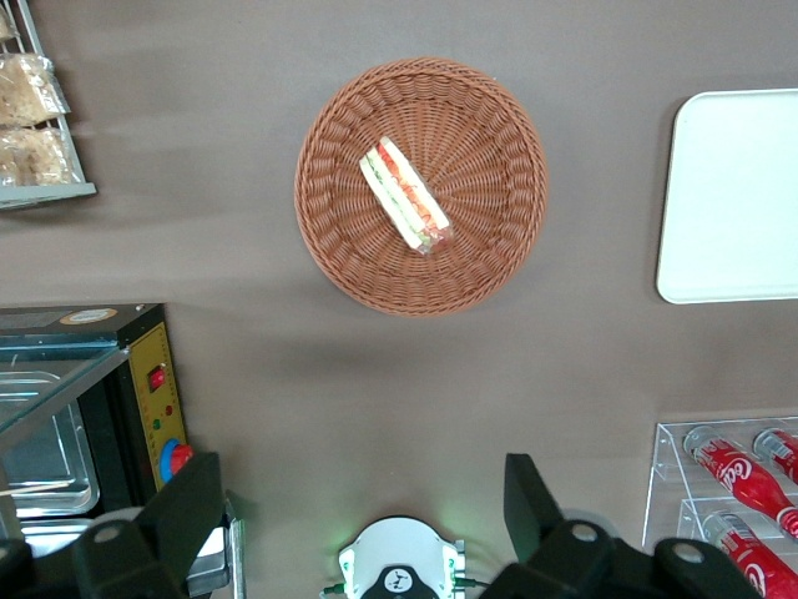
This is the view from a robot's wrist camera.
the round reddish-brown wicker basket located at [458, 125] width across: 29 cm
